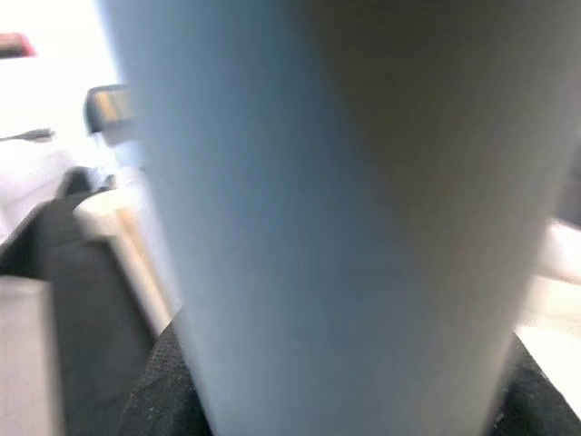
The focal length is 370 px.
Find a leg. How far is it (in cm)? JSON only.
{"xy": [344, 209], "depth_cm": 4.8}
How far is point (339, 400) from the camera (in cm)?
6.0
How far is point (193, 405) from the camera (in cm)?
6.3
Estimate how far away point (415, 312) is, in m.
0.052
